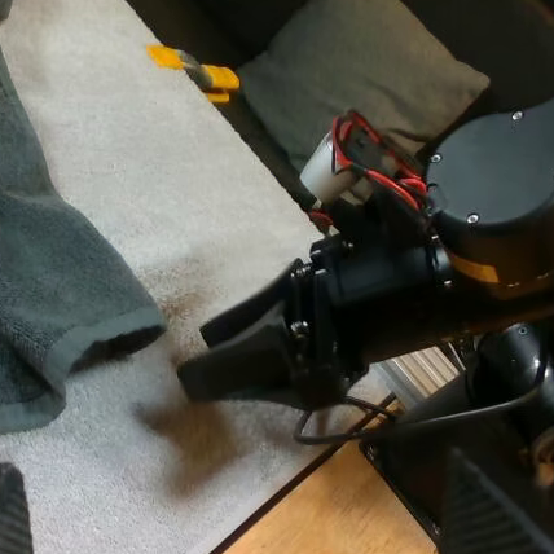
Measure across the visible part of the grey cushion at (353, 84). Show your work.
Actual size ≈ 31.1 cm
Endpoints: (288, 21), (418, 148)
Size in pixels = √((418 - 288)² + (148 - 21)²) = 182 px
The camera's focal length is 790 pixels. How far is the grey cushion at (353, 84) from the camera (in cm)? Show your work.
Distance = focal length × actual size / size in pixels = 790 × 31.1 / 182 = 135.0 cm
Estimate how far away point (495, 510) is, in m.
0.09
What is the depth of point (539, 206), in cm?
27.9
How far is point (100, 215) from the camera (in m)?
0.53
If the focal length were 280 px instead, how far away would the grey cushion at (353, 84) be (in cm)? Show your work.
Distance = focal length × actual size / size in pixels = 280 × 31.1 / 182 = 47.8 cm
